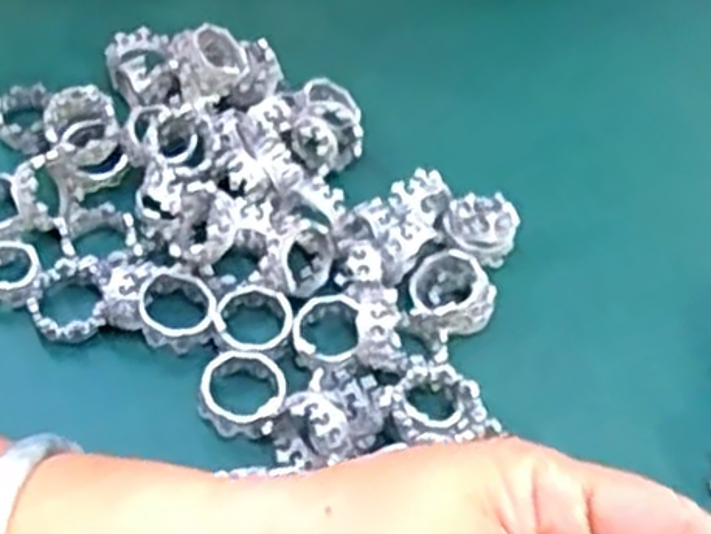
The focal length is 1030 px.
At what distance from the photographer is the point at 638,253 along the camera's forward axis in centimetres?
41.1

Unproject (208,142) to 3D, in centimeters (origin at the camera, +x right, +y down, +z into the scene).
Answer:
(-5.6, -4.8, 38.7)

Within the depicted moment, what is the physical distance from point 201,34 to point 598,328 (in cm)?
18.9

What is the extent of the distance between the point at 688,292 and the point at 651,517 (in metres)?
0.186

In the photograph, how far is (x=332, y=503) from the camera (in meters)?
0.229

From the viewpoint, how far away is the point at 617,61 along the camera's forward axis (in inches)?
18.73

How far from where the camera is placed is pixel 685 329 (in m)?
0.392

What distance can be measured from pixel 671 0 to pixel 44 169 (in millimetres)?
316

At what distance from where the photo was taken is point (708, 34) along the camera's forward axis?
1.621ft

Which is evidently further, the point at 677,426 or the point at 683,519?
the point at 677,426

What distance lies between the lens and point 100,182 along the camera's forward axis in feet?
1.268

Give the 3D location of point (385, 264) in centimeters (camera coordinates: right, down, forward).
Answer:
(1.0, -0.1, 36.3)

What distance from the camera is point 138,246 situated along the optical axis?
14.37 inches

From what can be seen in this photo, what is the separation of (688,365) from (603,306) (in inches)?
1.39

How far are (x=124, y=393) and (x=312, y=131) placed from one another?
125 mm

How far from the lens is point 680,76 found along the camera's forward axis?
474 mm

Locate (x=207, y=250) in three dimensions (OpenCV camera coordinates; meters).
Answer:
(-0.051, -0.006, 0.352)

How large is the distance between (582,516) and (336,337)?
14.3 cm

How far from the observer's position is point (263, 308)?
365 millimetres
